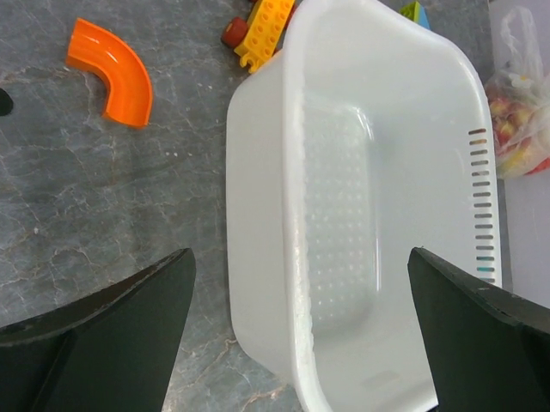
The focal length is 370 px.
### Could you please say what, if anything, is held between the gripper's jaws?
Nothing appears to be gripped

### Is the point at [11, 204] nearer than 120 millimeters to the camera or not?
No.

### Find the depth of the point at [342, 158]. Give it in mm.
Approx. 462 millimeters.

### Quick one: depth of the point at [420, 388]? Give it in mm.
Approx. 322 millimeters.

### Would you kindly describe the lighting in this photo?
Fairly even and moderately bright

### Need to know the nearer one: the white basin at pixel [296, 215] or the point at [131, 28].
The white basin at pixel [296, 215].

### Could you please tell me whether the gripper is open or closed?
The gripper is open, with its two jaws wide apart.

